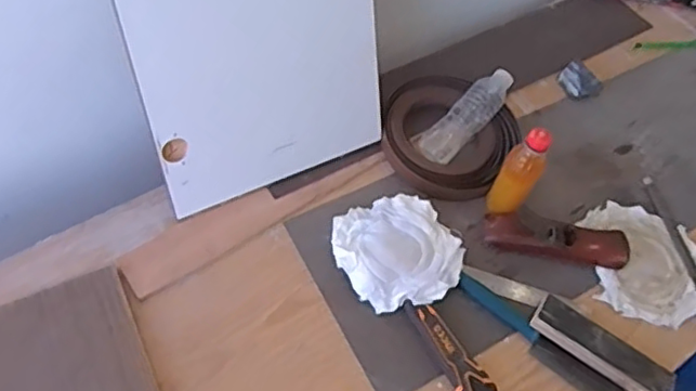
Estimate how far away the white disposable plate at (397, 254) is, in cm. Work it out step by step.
Opposite edges: (331, 252), (464, 252)
Real span ≈ 18.5 cm
Span in pixels = 464 - 331 = 133 px
Focal length ≈ 650 px
Distance from the camera = focal length · real span / span in pixels = 650 · 18.5 / 133 = 90.4 cm
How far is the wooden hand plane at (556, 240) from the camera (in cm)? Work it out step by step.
Opposite edges: (482, 226), (630, 253)
Real span ≈ 21.7 cm
Span in pixels = √((630 - 482)² + (253 - 226)²) = 150 px
Distance from the camera = focal length · real span / span in pixels = 650 · 21.7 / 150 = 94.0 cm
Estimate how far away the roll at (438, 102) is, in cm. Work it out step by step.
Opposite edges: (381, 138), (520, 138)
Real span ≈ 22.1 cm
Span in pixels = 520 - 381 = 139 px
Distance from the camera = focal length · real span / span in pixels = 650 · 22.1 / 139 = 103.3 cm
